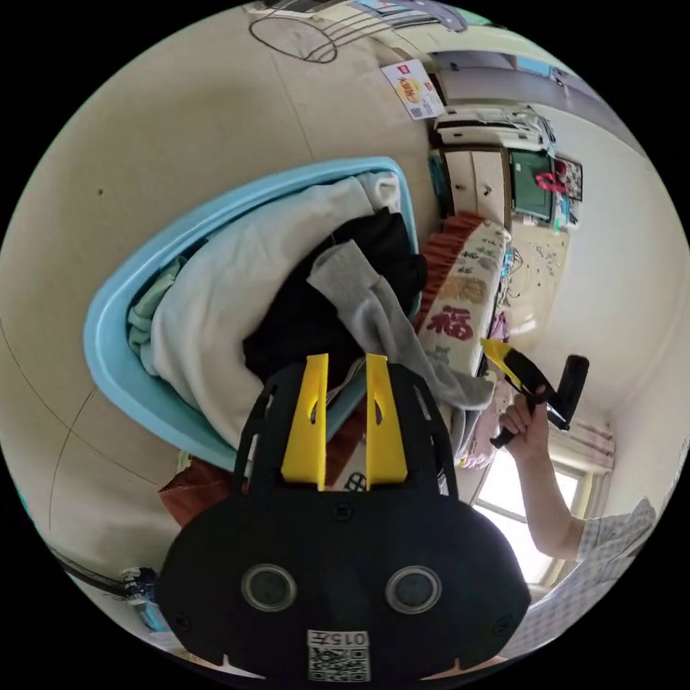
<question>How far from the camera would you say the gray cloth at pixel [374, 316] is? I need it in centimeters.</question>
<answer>about 21.9 cm</answer>
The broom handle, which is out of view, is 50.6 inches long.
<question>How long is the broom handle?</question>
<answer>The broom handle is 50.6 inches long.</answer>
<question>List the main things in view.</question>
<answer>Gripper, blue tub, clothes, floor, drawers, window, person's arm</answer>
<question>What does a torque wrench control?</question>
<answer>How tightly a fastener is turned</answer>
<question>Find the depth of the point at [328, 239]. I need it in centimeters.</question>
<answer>about 21.4 cm</answer>
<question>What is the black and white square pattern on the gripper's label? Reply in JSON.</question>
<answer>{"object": "QR code"}</answer>
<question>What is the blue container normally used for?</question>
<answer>Holding laundry or washing</answer>
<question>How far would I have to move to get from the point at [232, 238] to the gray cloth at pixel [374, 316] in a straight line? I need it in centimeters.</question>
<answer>about 16.5 cm</answer>
